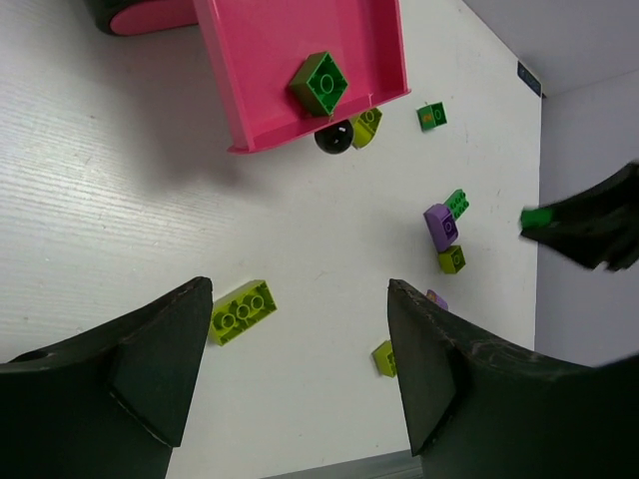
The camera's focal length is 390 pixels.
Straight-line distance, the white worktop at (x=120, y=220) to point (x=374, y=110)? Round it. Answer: About 0.31 m.
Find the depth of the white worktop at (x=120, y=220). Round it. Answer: About 0.31 m.
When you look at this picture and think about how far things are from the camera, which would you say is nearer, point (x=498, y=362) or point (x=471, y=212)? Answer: Point (x=498, y=362).
